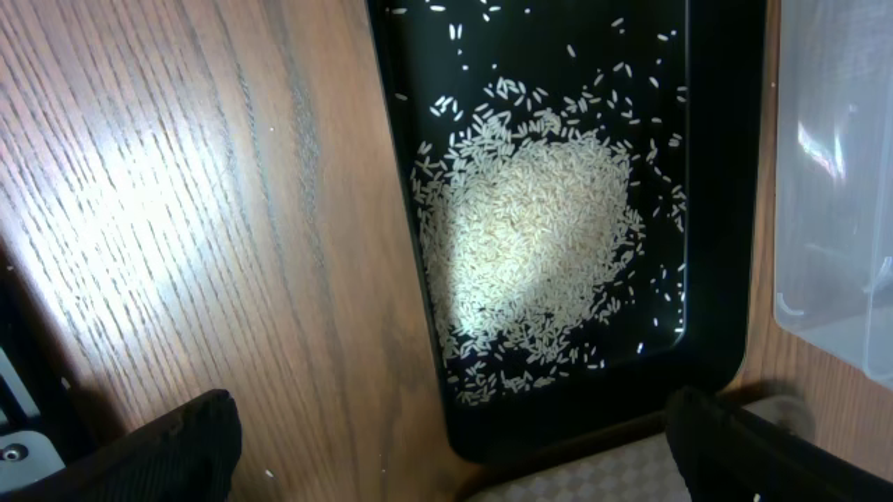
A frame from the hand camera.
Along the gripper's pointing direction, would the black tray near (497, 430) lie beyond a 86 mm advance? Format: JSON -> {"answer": true}
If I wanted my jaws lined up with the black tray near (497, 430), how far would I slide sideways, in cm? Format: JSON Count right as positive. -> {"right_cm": 3.0}
